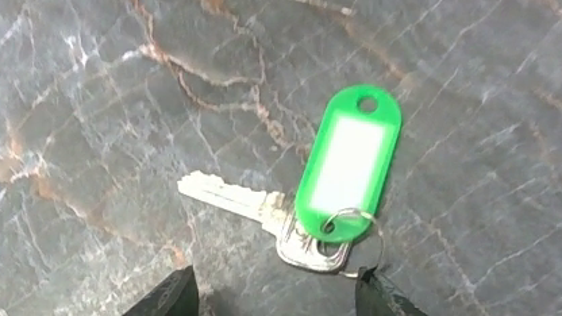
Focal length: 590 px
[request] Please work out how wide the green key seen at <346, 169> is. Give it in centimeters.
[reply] Approx. 2.1 centimeters
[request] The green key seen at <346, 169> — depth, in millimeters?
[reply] Approx. 162 millimeters
